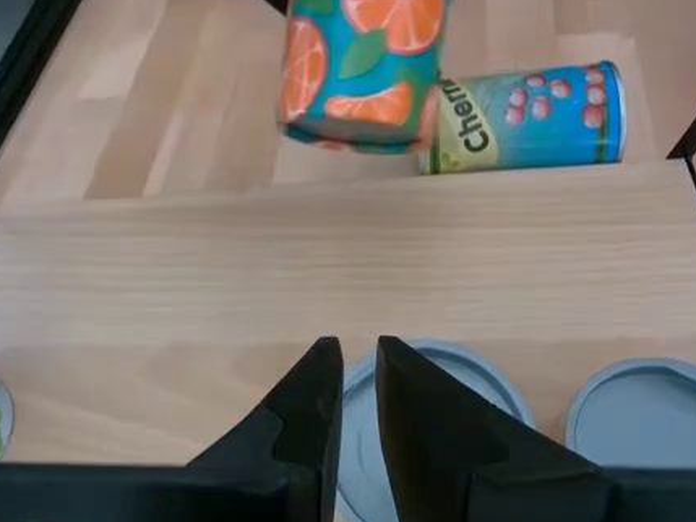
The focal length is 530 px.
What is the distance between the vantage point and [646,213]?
9.90 inches

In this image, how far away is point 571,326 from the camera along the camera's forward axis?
0.229m

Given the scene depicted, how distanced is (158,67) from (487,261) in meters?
0.331

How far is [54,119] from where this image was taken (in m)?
0.414

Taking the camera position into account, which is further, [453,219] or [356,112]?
[453,219]

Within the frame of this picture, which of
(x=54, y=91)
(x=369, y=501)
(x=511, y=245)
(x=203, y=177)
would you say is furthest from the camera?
(x=54, y=91)

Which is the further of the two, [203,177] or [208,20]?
[208,20]

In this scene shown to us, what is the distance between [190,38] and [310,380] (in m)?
0.437

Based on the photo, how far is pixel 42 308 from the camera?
0.876ft

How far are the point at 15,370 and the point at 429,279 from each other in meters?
0.210

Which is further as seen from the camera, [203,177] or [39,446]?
[203,177]

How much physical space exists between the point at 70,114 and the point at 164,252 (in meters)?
0.224

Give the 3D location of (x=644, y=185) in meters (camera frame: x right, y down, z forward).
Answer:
(0.140, -0.036, 0.259)

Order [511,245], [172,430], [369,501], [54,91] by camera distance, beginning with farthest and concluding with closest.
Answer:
[54,91] > [511,245] > [172,430] > [369,501]

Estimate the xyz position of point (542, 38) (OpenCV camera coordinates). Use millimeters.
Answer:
(137, -159, 384)

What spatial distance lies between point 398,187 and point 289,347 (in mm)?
102

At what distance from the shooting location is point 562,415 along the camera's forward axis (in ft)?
0.690

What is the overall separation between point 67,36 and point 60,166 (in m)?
0.170

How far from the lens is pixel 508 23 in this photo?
397 millimetres

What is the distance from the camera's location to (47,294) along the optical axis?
0.272 m

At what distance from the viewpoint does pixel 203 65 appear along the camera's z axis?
1.385 feet

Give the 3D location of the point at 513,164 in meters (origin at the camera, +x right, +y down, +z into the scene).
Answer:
(0.083, -0.049, 0.275)

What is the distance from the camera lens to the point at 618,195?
25.8cm
